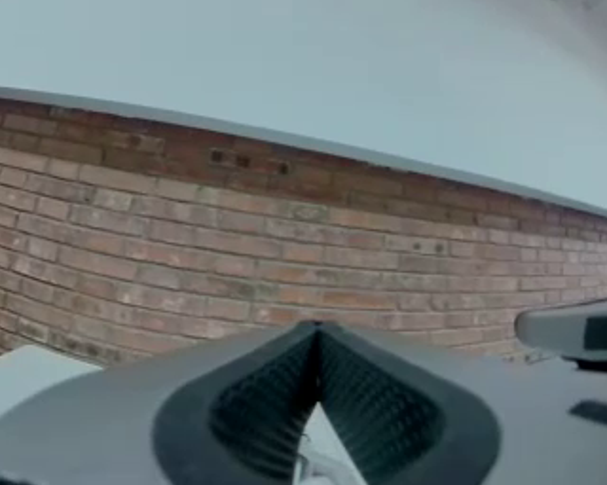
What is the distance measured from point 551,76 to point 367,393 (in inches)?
62.54

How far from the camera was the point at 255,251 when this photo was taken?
2.578ft

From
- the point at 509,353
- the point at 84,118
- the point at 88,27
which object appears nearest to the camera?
the point at 88,27

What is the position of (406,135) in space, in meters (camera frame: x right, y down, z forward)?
(0.291, -0.294, 0.729)

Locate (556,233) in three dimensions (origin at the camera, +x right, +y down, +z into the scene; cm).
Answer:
(111.9, 1.2, 102.2)

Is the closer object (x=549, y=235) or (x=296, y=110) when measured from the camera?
(x=296, y=110)

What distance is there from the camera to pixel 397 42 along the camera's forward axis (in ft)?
2.417

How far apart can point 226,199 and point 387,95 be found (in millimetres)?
549

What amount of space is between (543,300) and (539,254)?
0.636 ft

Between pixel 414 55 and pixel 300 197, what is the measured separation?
0.593m

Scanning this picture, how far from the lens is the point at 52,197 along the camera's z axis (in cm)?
67.5

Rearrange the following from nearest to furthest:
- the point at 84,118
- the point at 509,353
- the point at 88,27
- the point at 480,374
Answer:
the point at 480,374
the point at 88,27
the point at 84,118
the point at 509,353

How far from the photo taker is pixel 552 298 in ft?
3.301

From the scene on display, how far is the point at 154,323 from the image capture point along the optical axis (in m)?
0.729

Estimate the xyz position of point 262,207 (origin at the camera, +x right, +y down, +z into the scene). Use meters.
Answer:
(-0.115, -0.096, 0.792)

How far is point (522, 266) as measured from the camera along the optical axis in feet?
3.183

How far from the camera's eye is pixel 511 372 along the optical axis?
6.8 centimetres

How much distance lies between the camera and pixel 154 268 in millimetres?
734

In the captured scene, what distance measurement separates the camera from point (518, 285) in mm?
964

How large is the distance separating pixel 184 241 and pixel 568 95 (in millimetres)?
1716

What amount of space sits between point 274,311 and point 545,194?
104.2 centimetres

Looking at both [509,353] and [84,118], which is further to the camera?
[509,353]

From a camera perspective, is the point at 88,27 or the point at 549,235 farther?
the point at 549,235
